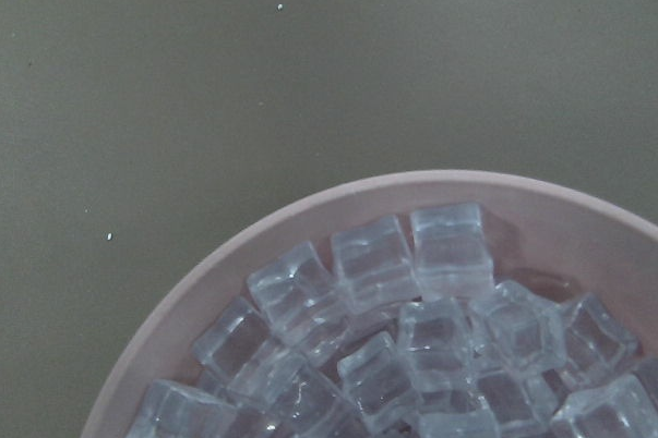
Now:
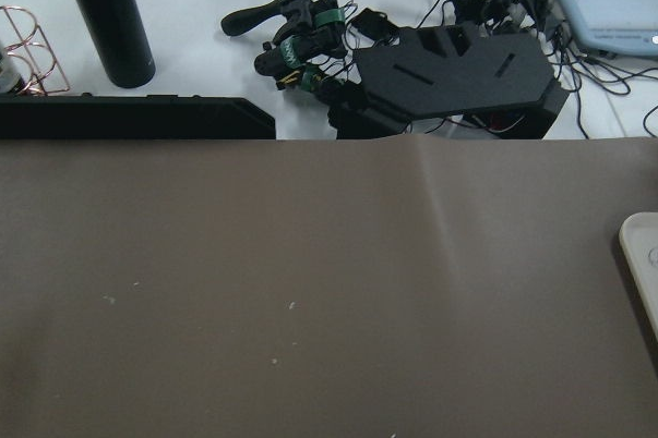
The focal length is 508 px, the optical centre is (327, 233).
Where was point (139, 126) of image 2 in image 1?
out of view
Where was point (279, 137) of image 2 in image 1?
out of view
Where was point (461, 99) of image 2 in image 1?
out of view
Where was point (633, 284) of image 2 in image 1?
out of view
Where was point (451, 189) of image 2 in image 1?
out of view
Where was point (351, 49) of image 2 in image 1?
out of view
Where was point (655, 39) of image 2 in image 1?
out of view
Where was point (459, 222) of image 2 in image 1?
out of view
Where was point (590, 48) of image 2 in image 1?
out of view
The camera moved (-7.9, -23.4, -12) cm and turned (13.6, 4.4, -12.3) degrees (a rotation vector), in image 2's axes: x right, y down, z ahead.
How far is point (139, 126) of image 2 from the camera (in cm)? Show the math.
In image 1: out of view, so can't triangulate
Depth: about 54.9 cm
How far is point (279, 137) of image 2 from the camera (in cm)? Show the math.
In image 1: out of view, so can't triangulate
Depth: about 70.5 cm
